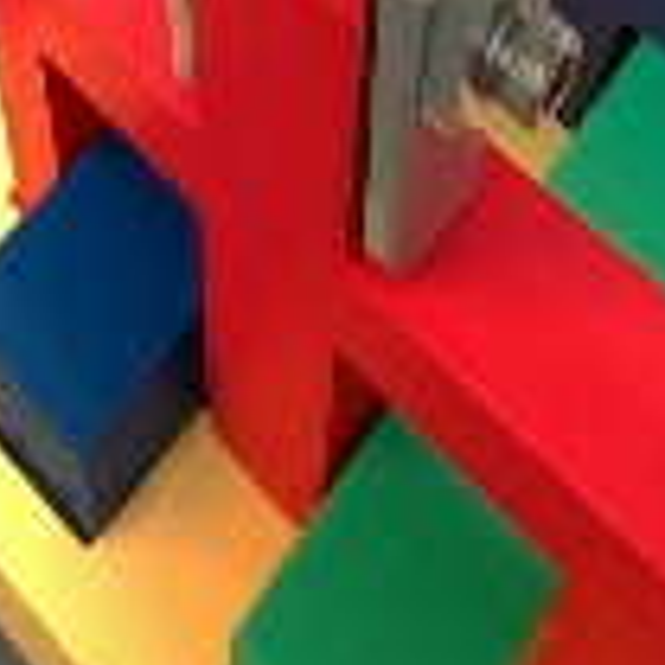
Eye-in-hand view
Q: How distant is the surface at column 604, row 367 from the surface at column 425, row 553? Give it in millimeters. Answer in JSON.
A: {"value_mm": 45}
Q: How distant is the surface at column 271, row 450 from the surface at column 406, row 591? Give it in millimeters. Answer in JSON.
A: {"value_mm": 36}
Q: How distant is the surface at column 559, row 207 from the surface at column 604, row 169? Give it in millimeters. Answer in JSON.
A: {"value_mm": 64}
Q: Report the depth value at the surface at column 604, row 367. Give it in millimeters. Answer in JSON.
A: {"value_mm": 137}
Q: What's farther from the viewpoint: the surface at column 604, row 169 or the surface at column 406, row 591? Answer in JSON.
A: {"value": "surface at column 604, row 169"}
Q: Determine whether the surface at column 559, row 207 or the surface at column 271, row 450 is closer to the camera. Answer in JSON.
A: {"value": "surface at column 559, row 207"}
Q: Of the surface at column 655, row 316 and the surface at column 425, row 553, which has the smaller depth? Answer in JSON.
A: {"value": "surface at column 655, row 316"}
